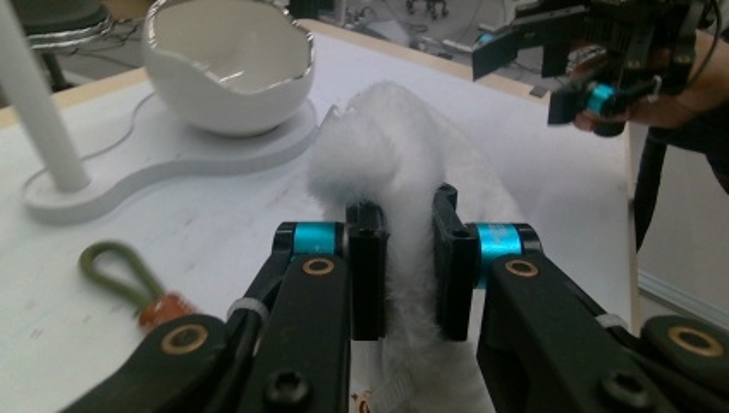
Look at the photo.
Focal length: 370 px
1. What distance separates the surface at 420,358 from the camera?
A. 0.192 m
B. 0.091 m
B
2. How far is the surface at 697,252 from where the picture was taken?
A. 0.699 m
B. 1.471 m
B
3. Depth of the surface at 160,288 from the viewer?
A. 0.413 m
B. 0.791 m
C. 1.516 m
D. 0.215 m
D
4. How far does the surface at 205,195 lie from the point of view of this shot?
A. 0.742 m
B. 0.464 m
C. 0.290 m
C
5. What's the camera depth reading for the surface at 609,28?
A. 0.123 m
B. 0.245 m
B
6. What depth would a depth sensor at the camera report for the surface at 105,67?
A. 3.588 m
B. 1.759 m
B
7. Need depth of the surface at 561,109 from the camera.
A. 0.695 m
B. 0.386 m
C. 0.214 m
C
